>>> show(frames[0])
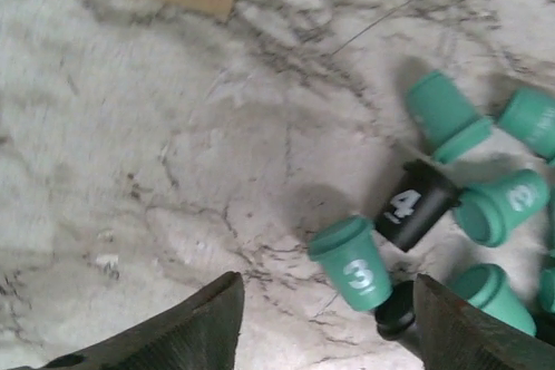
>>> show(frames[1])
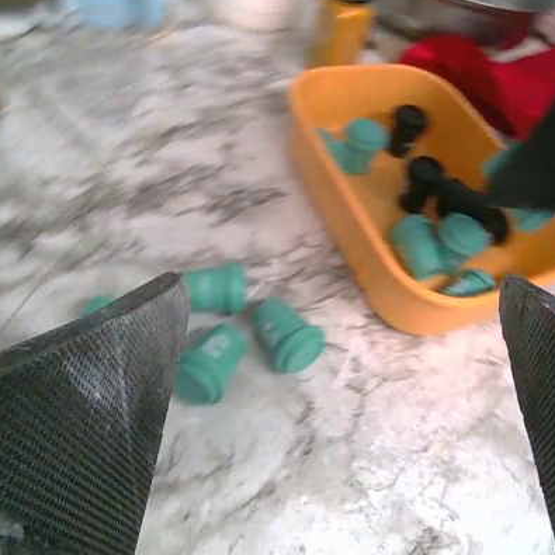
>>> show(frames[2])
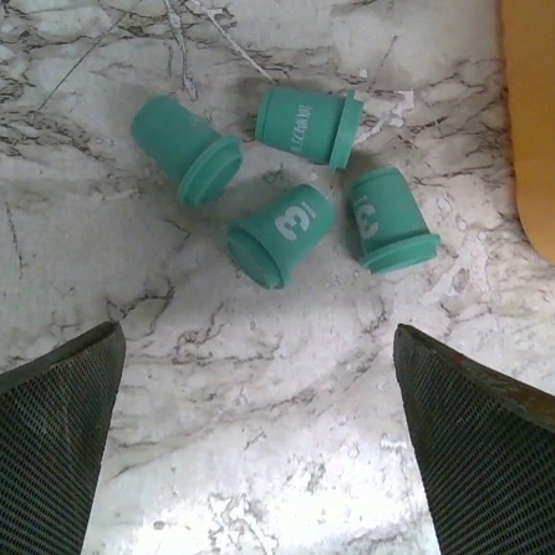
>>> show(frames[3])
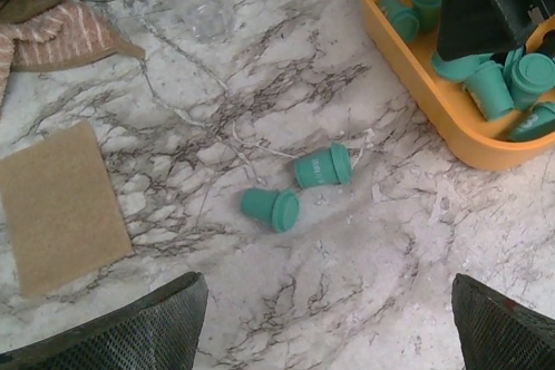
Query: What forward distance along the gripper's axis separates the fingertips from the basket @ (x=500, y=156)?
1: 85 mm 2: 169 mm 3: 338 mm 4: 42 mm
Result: 2
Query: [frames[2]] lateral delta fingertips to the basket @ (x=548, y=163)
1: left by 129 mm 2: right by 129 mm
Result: 2
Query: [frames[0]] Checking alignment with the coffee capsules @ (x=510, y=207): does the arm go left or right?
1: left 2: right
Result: 2
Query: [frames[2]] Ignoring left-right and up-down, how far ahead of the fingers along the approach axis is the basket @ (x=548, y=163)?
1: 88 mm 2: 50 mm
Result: 1
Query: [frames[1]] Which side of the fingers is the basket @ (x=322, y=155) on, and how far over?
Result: left by 12 mm
